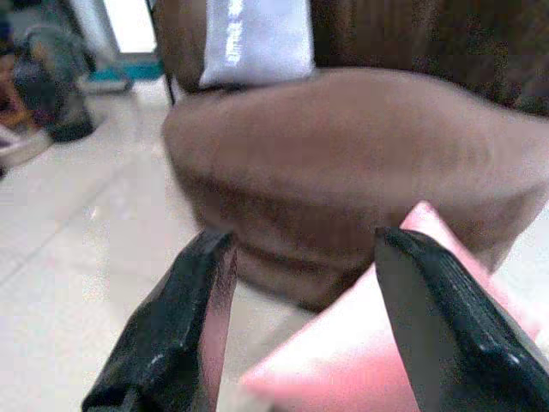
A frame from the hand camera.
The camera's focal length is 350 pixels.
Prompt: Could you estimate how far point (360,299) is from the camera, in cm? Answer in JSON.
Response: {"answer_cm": 50.8}

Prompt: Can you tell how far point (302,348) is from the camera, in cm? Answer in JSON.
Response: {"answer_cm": 51.2}

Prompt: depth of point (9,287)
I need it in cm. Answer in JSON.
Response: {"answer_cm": 89.3}

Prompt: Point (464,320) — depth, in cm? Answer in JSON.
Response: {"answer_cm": 6.1}

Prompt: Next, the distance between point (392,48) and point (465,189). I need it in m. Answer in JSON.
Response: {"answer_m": 0.488}

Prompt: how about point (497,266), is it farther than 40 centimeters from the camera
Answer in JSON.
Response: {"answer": true}

